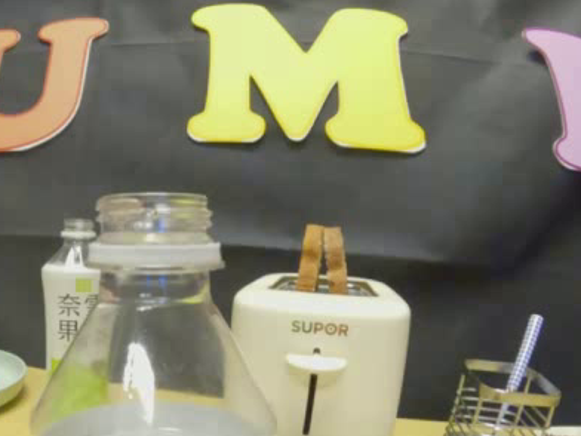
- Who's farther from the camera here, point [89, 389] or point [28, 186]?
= point [28, 186]
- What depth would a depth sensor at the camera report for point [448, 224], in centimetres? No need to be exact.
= 63
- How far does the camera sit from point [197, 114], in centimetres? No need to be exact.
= 65
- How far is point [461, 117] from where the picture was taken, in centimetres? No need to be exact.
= 65
